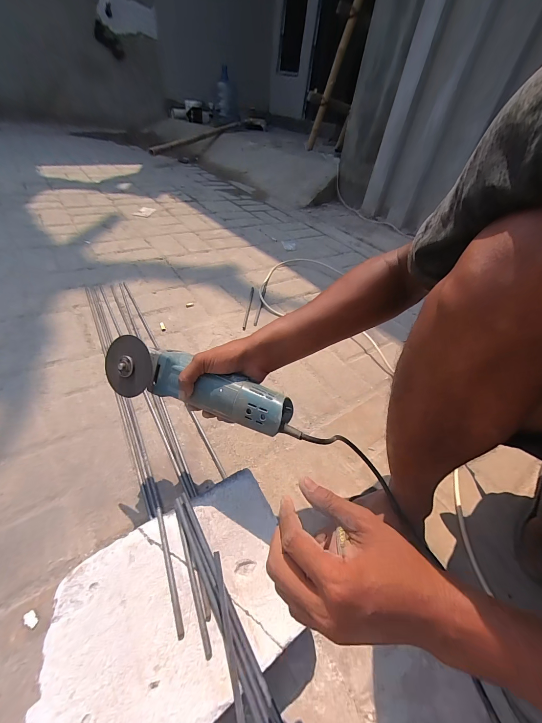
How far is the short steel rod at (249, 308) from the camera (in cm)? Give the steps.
Opposite edges: (253, 286), (243, 331)
Actual size ≈ 14.2 cm
Size in pixels = sqrt((253 - 243)^2 + (331 - 286)^2) = 46 px
Focal length ≈ 280 px
Depth = focal length * actual size / size in pixels = 280 * 14.2 / 46 = 86.4 cm
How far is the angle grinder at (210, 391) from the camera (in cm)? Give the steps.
Opposite edges: (105, 357), (291, 419)
Actual size ≈ 26.5 cm
Size in pixels = sqrt((291 - 105)^2 + (419 - 357)^2) = 196 px
Depth = focal length * actual size / size in pixels = 280 * 26.5 / 196 = 37.9 cm
